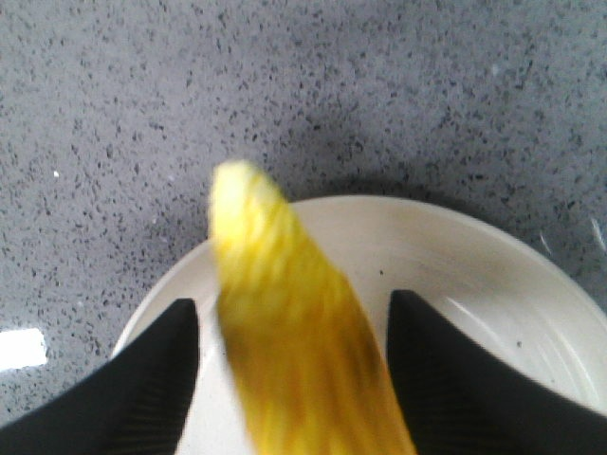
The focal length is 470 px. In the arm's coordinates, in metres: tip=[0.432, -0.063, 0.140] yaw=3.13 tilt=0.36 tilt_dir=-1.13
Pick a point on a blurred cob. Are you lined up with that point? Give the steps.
Blurred cob: pixel (295, 332)
Spot straight below the gripper: (293, 322)
Gap right in the picture ≈ 0.002 m
Gap up in the picture ≈ 0.002 m
Picture right, in the arm's axes = (cos(yaw), sin(yaw)) = (cos(3.13), sin(3.13)) = (-1.000, 0.012)
Picture up, in the arm's axes = (-sin(yaw), cos(yaw)) = (-0.012, -1.000)
Move = gap right × picture right + gap up × picture up = 0.002 × (-1.000, 0.012) + 0.002 × (-0.012, -1.000) = (-0.002, -0.002) m
Target = tip + move = (0.432, -0.063) + (-0.002, -0.002) = (0.430, -0.065) m
Length of the move = √((-0.002)² + (-0.002)²) = 0.003 m
Lined up (within 0.02 m)? 0.003 < 0.02, so yes
